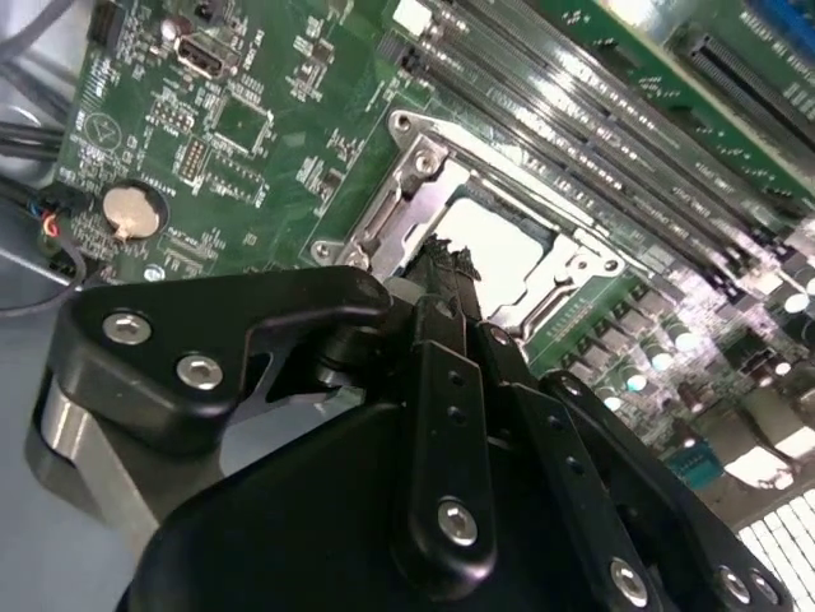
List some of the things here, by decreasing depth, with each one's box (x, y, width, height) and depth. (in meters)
black cable: [0, 140, 59, 22]; 0.184 m
black cable: [0, 121, 64, 26]; 0.183 m
black cable: [0, 62, 70, 62]; 0.178 m
black cable: [0, 235, 88, 85]; 0.175 m
green motherboard: [56, 0, 759, 451]; 0.171 m

